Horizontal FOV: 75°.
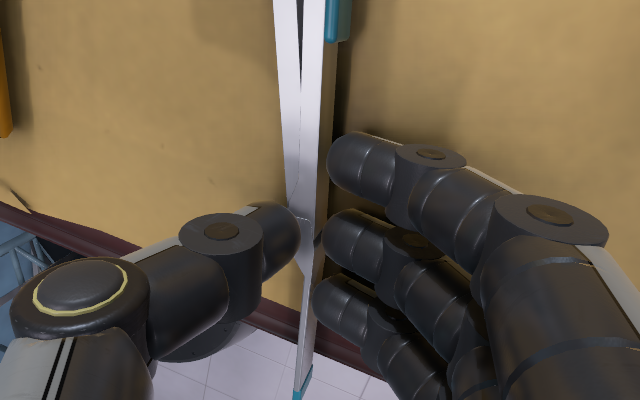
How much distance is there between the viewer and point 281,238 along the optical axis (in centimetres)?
14.0

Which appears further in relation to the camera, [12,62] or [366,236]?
[12,62]

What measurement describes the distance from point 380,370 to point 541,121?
0.099m

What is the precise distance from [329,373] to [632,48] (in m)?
1.286

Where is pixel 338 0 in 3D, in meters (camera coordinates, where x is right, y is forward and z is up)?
(0.005, 0.121, 0.058)

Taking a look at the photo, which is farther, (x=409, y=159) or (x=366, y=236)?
(x=366, y=236)

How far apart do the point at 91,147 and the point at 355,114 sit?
0.124m

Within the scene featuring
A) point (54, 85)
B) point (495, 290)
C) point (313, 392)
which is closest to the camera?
point (495, 290)

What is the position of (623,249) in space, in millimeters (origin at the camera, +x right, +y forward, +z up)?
(105, 144, -17)

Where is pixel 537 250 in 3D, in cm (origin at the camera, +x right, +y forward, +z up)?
(4.1, 7.8, -1.0)

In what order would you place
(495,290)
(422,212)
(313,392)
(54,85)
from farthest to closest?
(313,392)
(54,85)
(422,212)
(495,290)

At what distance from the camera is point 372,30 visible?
137mm

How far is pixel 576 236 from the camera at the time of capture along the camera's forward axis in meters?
0.083

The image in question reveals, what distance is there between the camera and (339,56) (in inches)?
5.66

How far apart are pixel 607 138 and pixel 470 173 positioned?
0.056 m

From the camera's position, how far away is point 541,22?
0.124 m

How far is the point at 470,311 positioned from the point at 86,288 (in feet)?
0.302

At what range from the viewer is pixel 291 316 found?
0.653 feet

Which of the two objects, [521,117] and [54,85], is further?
[54,85]

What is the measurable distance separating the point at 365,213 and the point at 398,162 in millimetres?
46

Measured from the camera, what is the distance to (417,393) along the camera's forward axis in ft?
0.417

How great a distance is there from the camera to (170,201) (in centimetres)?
19.0

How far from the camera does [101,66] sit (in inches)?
6.75
